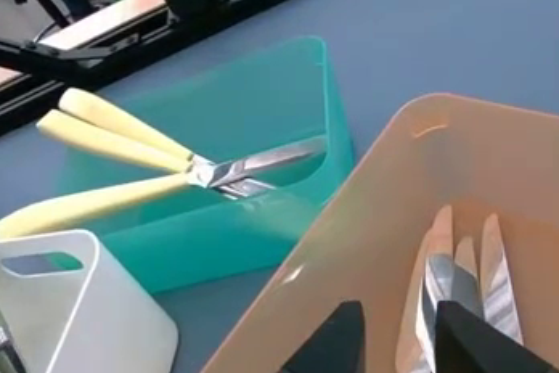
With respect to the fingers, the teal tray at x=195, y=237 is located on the left.
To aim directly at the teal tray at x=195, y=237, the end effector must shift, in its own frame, down.
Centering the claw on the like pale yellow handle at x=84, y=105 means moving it 0.186 meters left and 0.022 meters up.
